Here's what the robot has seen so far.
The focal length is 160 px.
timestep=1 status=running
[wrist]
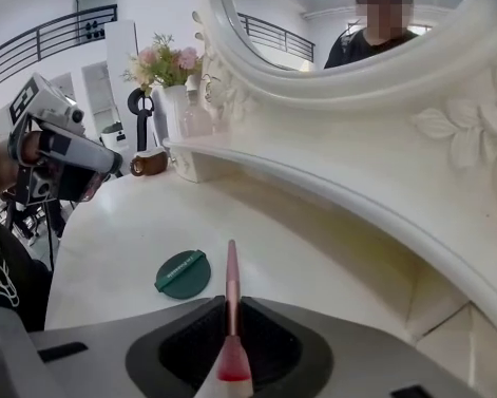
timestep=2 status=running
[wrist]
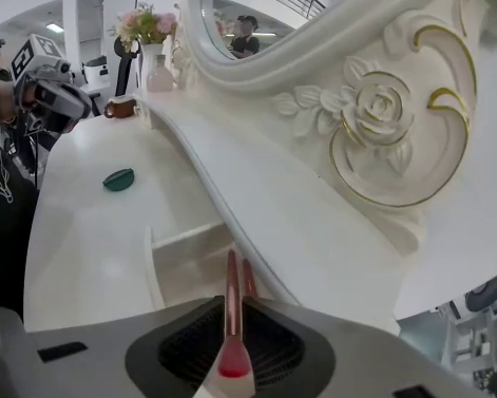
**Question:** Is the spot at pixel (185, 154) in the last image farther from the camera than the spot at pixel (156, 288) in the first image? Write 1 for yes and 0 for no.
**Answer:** 1

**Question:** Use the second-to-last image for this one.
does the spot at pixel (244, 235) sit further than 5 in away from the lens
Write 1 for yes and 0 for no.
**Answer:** 1

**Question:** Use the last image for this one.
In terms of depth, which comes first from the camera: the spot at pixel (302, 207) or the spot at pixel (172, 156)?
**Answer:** spot at pixel (302, 207)

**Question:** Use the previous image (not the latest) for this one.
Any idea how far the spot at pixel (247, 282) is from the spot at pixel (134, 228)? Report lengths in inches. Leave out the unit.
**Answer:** 7.6

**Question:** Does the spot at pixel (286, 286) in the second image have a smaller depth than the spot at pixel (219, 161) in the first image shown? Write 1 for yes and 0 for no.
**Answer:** 1

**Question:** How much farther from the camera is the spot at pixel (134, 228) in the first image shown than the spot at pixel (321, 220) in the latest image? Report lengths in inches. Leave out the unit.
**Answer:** 2.3

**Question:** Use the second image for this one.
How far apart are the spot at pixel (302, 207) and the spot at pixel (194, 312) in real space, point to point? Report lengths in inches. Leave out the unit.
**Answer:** 5.1

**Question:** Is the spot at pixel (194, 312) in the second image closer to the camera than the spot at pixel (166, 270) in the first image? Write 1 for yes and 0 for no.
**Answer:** 1

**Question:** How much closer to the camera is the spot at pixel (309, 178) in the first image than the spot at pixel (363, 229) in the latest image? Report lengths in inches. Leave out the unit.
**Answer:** 1.3

